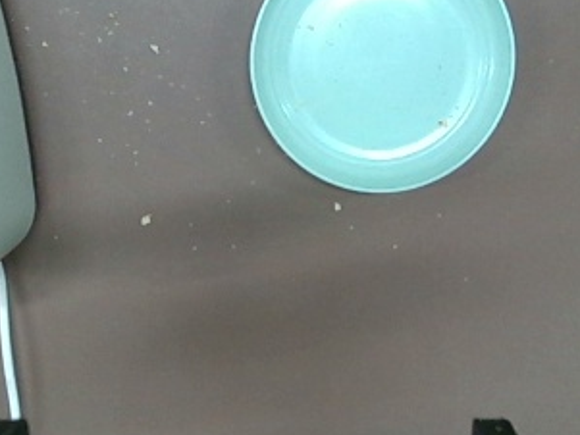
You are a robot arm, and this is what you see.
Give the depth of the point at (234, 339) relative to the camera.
Approx. 62.2 centimetres.
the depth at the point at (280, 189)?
Approx. 59.1 centimetres.
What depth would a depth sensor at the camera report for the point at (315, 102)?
Approx. 56.9 centimetres.
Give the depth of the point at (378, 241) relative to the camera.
Approx. 60.5 centimetres.
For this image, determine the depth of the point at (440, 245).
Approx. 60.8 centimetres.
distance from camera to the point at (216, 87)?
Approx. 56.9 centimetres.
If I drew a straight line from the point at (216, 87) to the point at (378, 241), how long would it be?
Approx. 17.8 centimetres.
